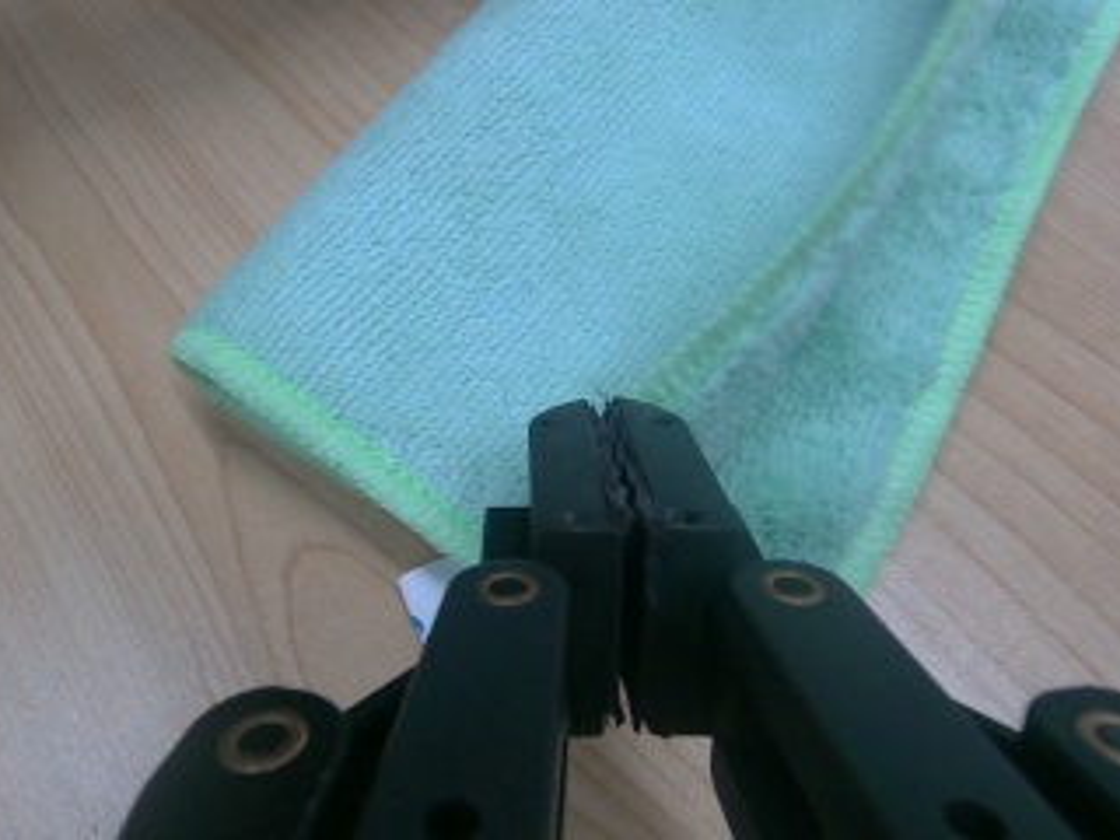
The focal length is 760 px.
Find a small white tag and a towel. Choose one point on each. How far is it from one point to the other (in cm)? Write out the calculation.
Small white tag: at (418, 593), depth ~ 12.3 cm
Towel: at (677, 204), depth ~ 15.9 cm
Gap across the image ~ 8.8 cm
Depth gap = 15.9 - 12.3 = 3.6 cm
Distance = sqrt(gap across the image**2 + depth gap**2) = sqrt(8.8**2 + 3.6**2) = 9.5 cm
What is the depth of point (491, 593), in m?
0.07
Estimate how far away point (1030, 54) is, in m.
0.16
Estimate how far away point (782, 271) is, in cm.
13.8
